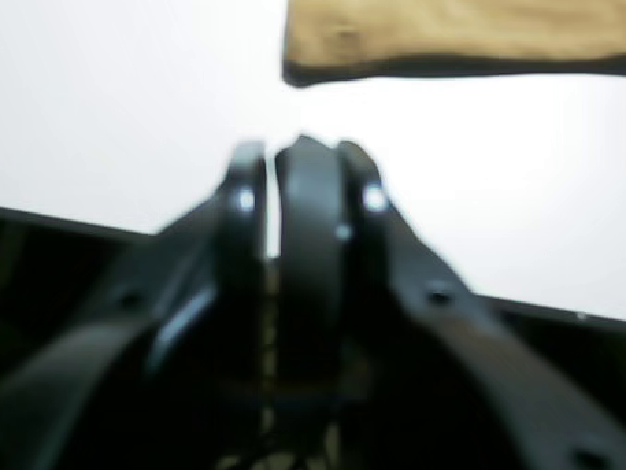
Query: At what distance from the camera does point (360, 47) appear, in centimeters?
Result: 22.0 cm
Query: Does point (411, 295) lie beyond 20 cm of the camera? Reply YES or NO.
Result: NO
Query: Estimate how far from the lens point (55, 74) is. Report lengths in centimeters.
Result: 22.6 cm
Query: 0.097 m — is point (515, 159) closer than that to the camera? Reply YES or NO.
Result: NO
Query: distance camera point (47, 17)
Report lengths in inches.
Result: 9.3 in
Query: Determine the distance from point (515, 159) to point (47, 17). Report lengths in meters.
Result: 0.152 m
